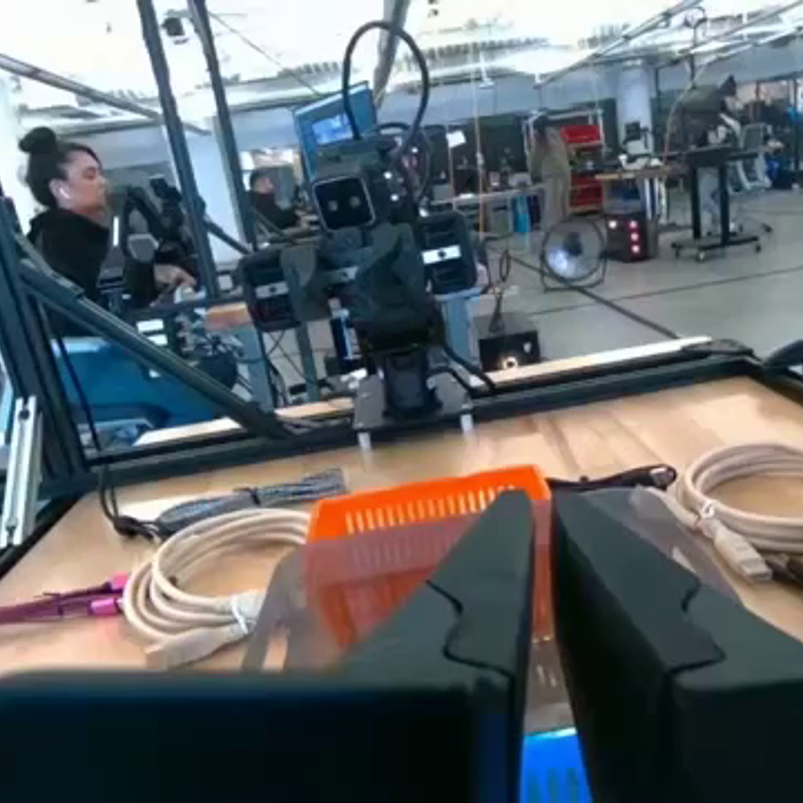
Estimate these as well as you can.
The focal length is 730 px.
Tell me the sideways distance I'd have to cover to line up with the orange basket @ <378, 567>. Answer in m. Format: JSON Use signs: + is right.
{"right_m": -0.061}
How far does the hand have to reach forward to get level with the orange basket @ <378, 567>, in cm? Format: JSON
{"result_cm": 22.0}
